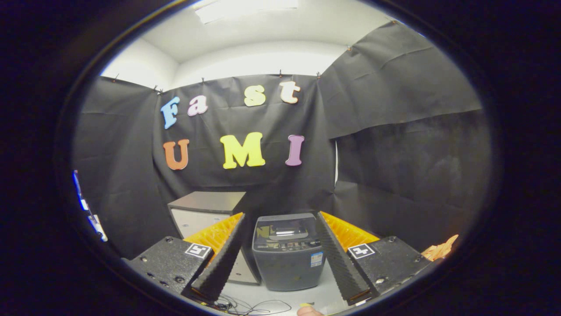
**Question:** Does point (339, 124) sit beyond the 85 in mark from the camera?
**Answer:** No

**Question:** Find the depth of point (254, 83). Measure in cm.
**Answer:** 113.5

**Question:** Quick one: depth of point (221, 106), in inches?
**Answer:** 43.9

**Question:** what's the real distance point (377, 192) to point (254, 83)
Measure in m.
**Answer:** 1.434

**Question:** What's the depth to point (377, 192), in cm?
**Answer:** 70.4

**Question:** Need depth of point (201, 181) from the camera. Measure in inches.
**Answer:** 43.6

